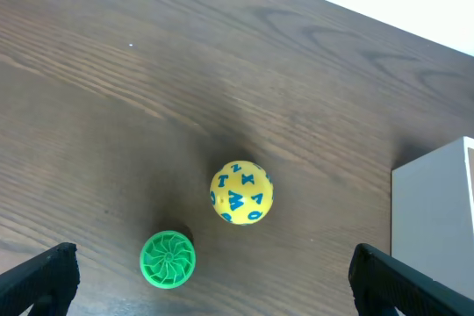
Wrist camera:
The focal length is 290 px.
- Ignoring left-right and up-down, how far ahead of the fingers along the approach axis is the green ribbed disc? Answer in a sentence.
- Counting only the direction the gripper points, the green ribbed disc is ahead of the jaw tips by 125mm.
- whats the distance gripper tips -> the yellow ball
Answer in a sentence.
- The yellow ball is located 172mm from the end effector's fingertips.
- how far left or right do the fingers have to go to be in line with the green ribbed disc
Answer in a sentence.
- The horizontal offset in the image from the tool tip to the green ribbed disc is 39mm to the left.
